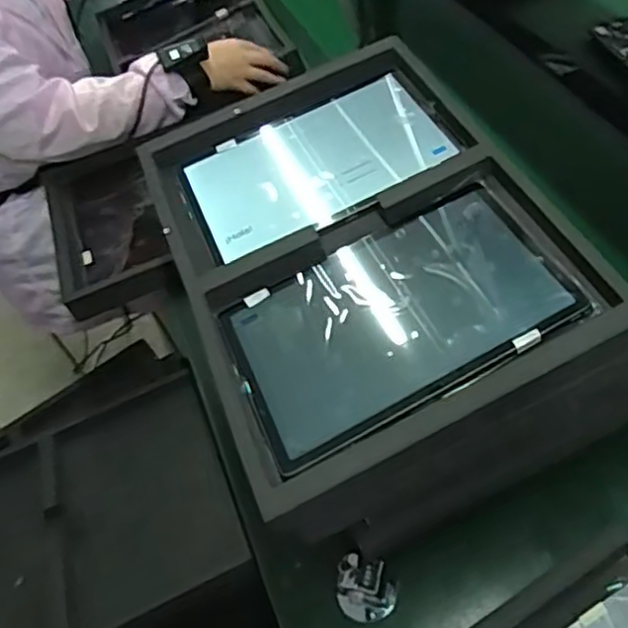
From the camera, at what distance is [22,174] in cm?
114.6

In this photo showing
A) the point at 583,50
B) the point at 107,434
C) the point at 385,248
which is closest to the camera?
the point at 385,248

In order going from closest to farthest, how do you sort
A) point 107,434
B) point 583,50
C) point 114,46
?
point 107,434 → point 583,50 → point 114,46

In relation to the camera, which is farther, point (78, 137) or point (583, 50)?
point (583, 50)

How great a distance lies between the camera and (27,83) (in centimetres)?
100.7

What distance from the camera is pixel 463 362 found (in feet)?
1.558

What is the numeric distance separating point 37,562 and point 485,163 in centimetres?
68.1

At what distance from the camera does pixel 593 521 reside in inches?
23.43

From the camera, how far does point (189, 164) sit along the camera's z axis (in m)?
0.687

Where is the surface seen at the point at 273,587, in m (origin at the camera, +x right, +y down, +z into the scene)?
(-0.030, 0.231, 0.582)

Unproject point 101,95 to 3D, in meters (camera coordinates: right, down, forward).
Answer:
(-0.302, -0.320, 1.014)

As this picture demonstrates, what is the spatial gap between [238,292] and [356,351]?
12.1 centimetres

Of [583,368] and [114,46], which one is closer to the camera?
[583,368]

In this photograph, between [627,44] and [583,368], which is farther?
[627,44]

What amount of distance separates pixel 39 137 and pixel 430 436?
78.0 centimetres

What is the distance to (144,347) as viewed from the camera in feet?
3.546

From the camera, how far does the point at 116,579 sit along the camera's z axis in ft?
2.585

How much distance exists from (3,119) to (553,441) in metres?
0.855

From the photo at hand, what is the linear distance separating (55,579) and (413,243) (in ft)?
1.905

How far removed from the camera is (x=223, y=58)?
105.5 cm

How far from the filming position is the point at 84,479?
0.892 m

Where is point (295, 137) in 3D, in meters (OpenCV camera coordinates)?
(-0.016, -0.181, 0.689)

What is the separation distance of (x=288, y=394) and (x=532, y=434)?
0.187 meters
